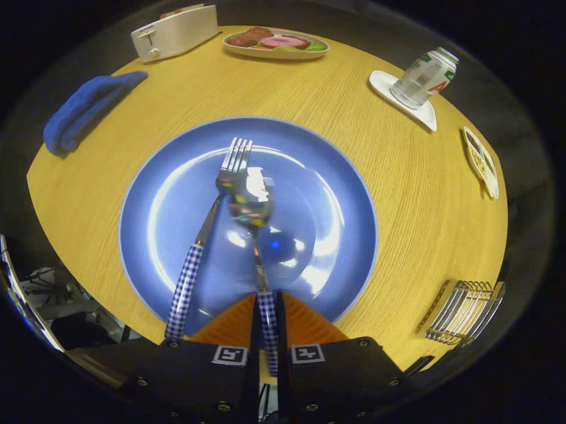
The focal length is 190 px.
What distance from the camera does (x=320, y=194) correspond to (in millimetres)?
168

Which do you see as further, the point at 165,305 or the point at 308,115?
the point at 308,115

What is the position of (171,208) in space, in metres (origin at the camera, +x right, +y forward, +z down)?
(-0.099, 0.152, -0.004)

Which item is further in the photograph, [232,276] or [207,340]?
[232,276]

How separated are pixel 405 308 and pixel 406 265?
2.49 inches

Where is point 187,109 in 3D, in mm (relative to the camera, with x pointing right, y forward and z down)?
(-114, 184, -147)

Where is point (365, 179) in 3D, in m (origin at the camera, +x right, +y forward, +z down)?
(0.085, 0.186, -0.039)

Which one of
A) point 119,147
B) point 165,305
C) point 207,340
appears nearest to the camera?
point 207,340

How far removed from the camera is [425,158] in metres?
0.193

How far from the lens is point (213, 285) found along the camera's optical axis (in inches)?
5.58

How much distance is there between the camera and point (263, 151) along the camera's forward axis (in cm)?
17.1

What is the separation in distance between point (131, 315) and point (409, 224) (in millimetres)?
330

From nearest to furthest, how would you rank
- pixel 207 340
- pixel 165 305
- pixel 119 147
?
pixel 207 340 < pixel 165 305 < pixel 119 147

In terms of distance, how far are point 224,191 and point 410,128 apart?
259 mm

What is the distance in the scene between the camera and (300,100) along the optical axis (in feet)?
0.623

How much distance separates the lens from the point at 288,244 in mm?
158

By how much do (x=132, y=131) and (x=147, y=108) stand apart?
4.5 centimetres

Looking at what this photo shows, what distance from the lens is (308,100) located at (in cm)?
19.1

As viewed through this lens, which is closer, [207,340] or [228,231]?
[207,340]

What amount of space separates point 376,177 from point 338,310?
15.3 cm

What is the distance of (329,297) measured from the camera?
0.142 meters

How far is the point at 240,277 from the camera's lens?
0.482 feet

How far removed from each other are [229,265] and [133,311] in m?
0.135
